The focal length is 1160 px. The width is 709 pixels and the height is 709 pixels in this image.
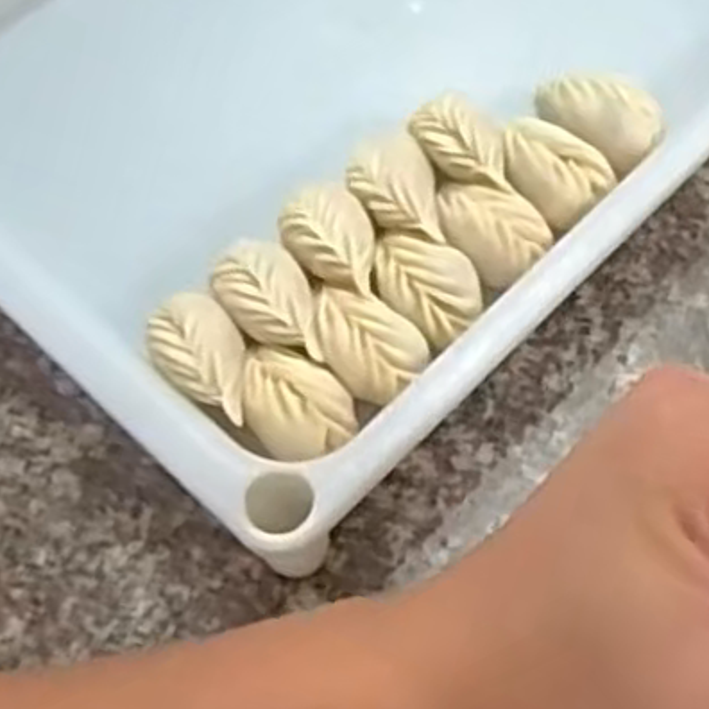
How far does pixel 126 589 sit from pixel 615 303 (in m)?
0.19

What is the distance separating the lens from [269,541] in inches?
12.72

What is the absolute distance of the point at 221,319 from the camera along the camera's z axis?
353 mm

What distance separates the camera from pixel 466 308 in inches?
14.13

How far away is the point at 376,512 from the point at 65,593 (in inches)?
3.91

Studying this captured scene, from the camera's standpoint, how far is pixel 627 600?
232mm

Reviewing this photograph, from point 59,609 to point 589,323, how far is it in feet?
0.64

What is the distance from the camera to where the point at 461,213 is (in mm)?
366

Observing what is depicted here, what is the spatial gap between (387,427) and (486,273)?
6.3 cm

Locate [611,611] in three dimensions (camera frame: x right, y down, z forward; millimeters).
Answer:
(53, 53, 234)

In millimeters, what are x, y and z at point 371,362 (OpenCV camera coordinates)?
(5, 3, 347)

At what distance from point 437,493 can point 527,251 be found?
8.2cm

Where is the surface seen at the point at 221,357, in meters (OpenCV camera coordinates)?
(-0.039, 0.001, 0.342)

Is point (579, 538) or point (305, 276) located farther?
point (305, 276)

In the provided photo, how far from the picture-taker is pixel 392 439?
333mm

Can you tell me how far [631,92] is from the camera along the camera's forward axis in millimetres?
385

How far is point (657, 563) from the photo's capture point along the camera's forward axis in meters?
0.23

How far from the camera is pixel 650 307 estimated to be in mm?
397

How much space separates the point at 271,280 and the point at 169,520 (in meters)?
0.09
